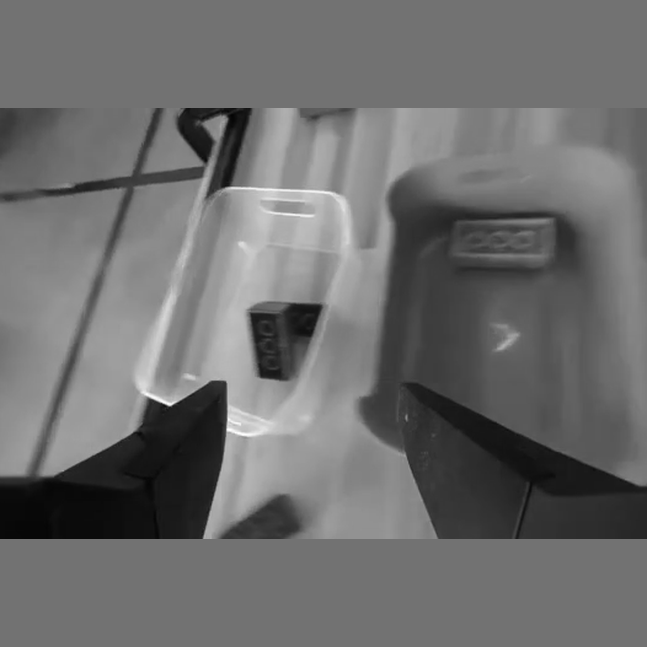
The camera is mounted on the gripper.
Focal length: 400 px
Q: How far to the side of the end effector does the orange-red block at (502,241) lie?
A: About 6.1 inches right.
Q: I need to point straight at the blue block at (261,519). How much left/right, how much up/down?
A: Just 1.1 inches left and 7.5 inches down.
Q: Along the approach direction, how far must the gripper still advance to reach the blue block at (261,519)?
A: Roughly 5.8 inches.
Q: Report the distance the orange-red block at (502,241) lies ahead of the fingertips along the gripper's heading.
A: 8.2 inches ahead.
